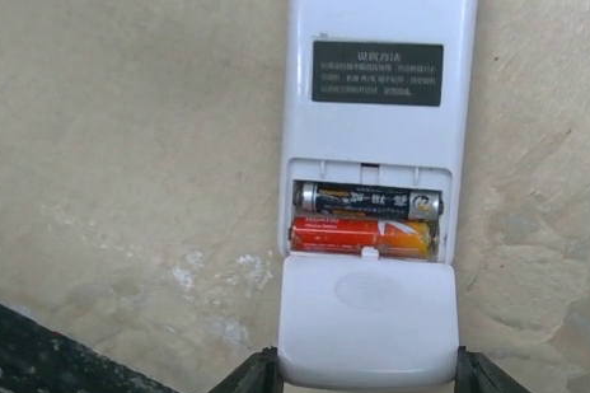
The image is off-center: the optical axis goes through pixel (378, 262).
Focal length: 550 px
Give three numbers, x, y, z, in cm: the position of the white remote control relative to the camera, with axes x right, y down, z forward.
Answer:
(0.2, -6.6, 15.5)
